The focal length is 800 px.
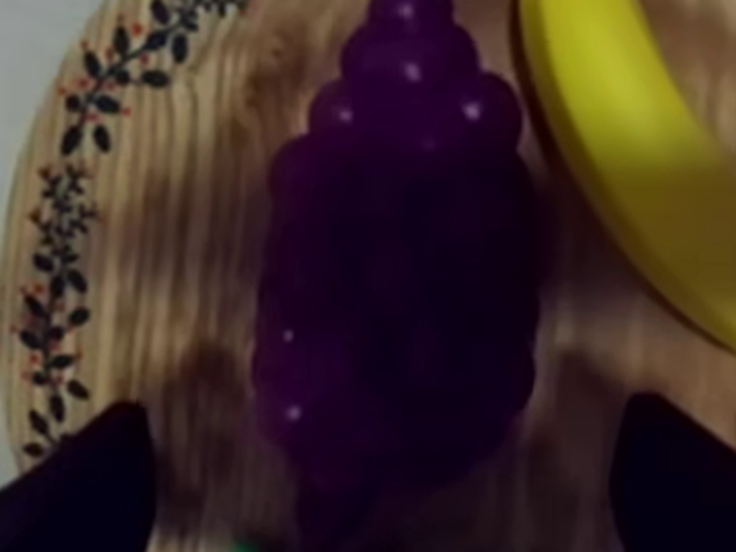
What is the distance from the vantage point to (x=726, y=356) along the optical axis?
198 millimetres

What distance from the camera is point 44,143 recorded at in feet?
0.75

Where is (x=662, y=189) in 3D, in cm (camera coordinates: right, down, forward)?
(6.4, -1.9, 16.6)

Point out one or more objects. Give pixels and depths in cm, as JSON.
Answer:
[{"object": "wooden board", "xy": [191, 94], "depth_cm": 21.6}]

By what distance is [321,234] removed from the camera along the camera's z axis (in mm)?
174

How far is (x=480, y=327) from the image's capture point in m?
0.17

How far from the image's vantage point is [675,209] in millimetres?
166

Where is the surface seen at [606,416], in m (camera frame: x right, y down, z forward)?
(0.065, 0.038, 0.209)

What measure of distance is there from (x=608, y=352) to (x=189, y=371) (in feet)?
0.39

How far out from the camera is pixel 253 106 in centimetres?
21.4

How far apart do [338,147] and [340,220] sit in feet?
0.05

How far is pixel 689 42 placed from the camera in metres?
0.18

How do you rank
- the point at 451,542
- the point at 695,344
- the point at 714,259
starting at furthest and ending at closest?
the point at 451,542, the point at 695,344, the point at 714,259

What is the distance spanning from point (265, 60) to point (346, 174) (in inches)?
2.26

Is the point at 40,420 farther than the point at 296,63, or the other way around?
the point at 40,420

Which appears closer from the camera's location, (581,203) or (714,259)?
(714,259)

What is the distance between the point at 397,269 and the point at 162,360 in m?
0.10

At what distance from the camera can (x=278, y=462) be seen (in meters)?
0.23
